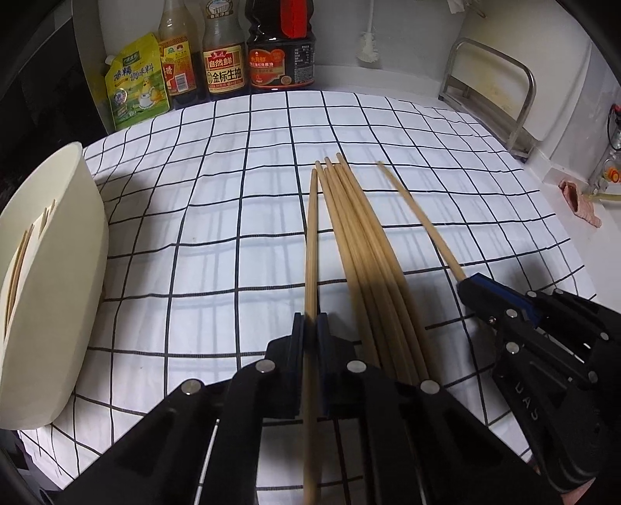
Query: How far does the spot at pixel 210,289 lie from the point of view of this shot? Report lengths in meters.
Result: 0.139 meters
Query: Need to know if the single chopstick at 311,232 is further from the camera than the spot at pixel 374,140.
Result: nope
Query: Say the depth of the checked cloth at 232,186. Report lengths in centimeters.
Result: 18.8 centimeters
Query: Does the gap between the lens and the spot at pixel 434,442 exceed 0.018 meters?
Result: yep
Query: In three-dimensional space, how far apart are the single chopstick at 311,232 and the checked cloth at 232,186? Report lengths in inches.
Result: 3.3 inches
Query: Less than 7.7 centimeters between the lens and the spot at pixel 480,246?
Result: nope
